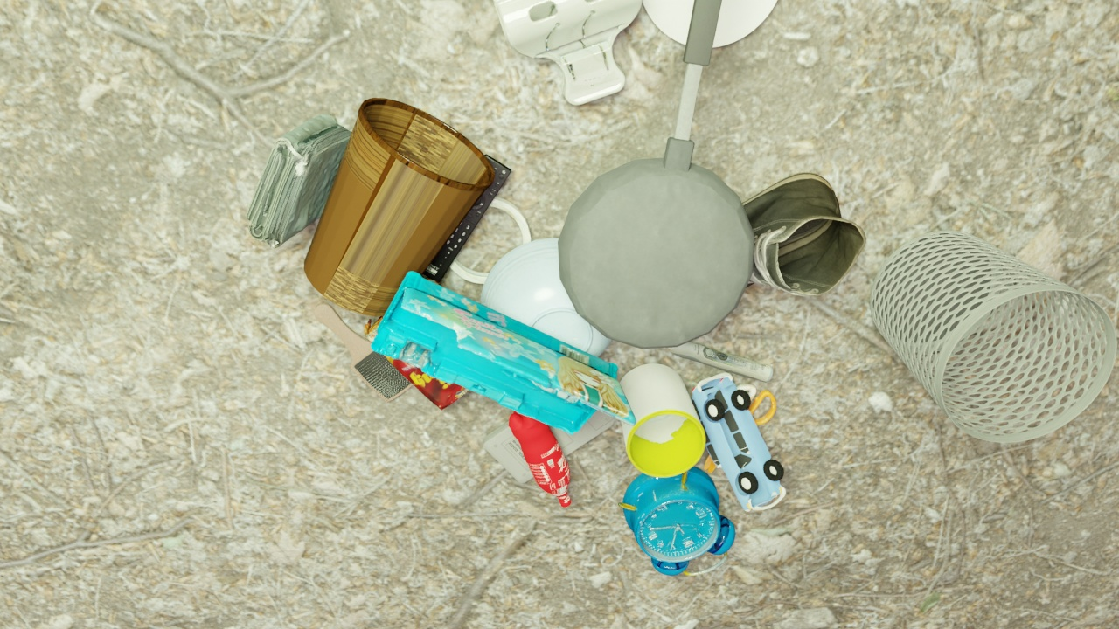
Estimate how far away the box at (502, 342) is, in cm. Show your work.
Edges: (388, 307), (634, 421)
True span across the view ≈ 25.0 cm
Span in pixels = √((634 − 388)² + (421 − 307)²) = 271 px
Focal length ≈ 800 px
Distance = focal length × true span ÷ span in pixels = 800 × 25.0 ÷ 271 = 73.8 cm
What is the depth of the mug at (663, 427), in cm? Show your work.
Edges: (663, 364), (663, 477)
True span across the view ≈ 12.3 cm
Span in pixels = 477 − 364 = 113 px
Distance = focal length × true span ÷ span in pixels = 800 × 12.3 ÷ 113 = 87.1 cm
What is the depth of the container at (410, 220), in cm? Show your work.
Edges: (432, 115), (359, 314)
True span across the view ≈ 19.8 cm
Span in pixels = √((432 − 359)² + (314 − 115)²) = 212 px
Distance = focal length × true span ÷ span in pixels = 800 × 19.8 ÷ 212 = 74.7 cm
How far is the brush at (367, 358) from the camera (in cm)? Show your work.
Edges: (314, 308), (401, 395)
True span across the view ≈ 13.3 cm
Span in pixels = √((401 − 314)² + (395 − 308)²) = 123 px
Distance = focal length × true span ÷ span in pixels = 800 × 13.3 ÷ 123 = 86.5 cm
